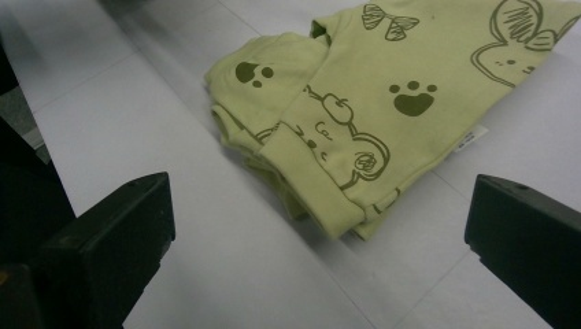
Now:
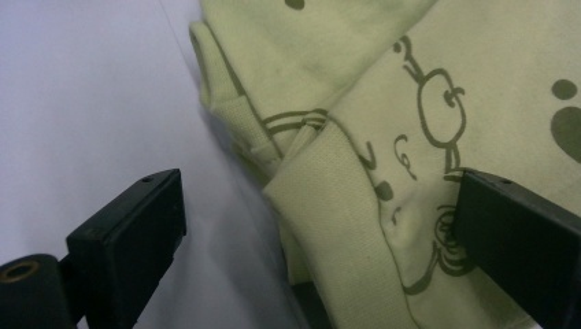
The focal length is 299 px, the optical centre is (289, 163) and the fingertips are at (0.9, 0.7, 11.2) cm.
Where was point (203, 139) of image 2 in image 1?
[226, 165]
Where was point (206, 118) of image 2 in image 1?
[226, 154]
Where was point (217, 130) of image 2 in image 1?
[232, 158]
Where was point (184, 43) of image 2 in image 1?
[204, 120]
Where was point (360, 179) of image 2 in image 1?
[299, 141]
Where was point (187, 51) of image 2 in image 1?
[208, 124]
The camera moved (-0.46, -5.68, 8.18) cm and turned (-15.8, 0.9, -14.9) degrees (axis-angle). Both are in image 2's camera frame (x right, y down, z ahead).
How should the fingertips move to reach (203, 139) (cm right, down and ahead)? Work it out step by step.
Same point in image 1: (226, 165)
Lens distortion: small
Without the rotation = (226, 165) rotated by (15.8, -0.9, 14.9) degrees = (231, 63)
Shift in y = 63 − 139 = -76 px
Pixels from centre = 63 − 163 = -100 px
Depth = (focal length × move down − pixels from centre × move ahead) / shift = (299 × (-5.68) − (-100) × 8.18) / (-76) = (-1698.32 − (-818)) / (-76) = -880.32 / (-76) = 11.6 cm
Right of the camera = (x − centre x) × depth / focal length = (203 − 289) × 11.6 / 299 = -3.3 cm
Down from the camera = (y − centre y) × depth / focal length = (139 − 163) × 11.6 / 299 = -0.9 cm
From the fingertips = (right, down, depth) − fingertips = (-3.3, -0.9, 11.6) − (0.9, 0.7, 11.2) = (-4.2, -1.6, 0.4) cm
Between the fingers? maybe
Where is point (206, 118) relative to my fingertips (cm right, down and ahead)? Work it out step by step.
Same point in image 1: (226, 154)
Lens distortion: small
Without the rotation = (226, 154) rotated by (15.8, -0.9, 14.9) degrees = (233, 51)
Shift in y = 51 − 118 = -67 px
Pixels from centre = 51 − 163 = -112 px
Depth = (focal length × move down − pixels from centre × move ahead) / shift = (299 × (-5.68) − (-112) × 8.18) / (-67) = (-1698.32 − (-916.16)) / (-67) = -782.16 / (-67) = 11.7 cm
Right of the camera = (x − centre x) × depth / focal length = (206 − 289) × 11.7 / 299 = -3.2 cm
Down from the camera = (y − centre y) × depth / focal length = (118 − 163) × 11.7 / 299 = -1.8 cm
From the fingertips = (right, down, depth) − fingertips = (-3.2, -1.8, 11.7) − (0.9, 0.7, 11.2) = (-4.1, -2.5, 0.5) cm
Between the fingers? no
